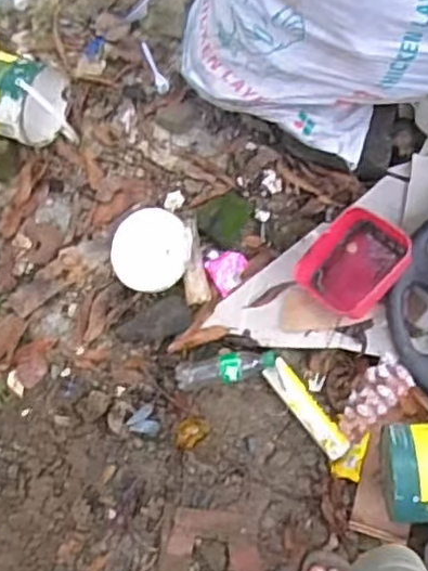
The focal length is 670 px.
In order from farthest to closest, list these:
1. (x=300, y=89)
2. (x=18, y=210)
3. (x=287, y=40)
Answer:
(x=18, y=210), (x=300, y=89), (x=287, y=40)

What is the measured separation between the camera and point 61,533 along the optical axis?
1.35 meters

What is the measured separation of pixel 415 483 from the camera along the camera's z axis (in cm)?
112.4

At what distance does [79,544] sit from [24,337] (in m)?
0.42

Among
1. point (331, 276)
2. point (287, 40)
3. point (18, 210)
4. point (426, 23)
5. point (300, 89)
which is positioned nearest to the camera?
point (426, 23)

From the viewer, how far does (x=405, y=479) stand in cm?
112.3

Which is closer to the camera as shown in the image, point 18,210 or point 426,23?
point 426,23

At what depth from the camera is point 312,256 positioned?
4.383 ft

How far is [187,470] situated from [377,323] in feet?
1.53

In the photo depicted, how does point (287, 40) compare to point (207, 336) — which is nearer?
point (287, 40)

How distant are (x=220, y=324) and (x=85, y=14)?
768mm

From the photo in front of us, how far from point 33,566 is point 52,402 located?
303mm

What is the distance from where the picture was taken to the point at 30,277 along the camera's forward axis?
1439 millimetres

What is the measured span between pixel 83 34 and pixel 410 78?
2.564 feet

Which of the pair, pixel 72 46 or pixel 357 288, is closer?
pixel 357 288

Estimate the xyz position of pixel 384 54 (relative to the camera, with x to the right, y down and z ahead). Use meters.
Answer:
(0.264, -0.359, 1.009)

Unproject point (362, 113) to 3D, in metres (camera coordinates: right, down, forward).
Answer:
(0.295, -0.343, 1.301)

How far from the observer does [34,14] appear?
4.943 ft

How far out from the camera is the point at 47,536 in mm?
1356

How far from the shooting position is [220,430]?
1.35 m

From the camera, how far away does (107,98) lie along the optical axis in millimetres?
1487

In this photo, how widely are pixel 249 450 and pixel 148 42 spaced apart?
908mm

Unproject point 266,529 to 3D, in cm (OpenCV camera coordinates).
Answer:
(10.0, 45.9, 130.8)
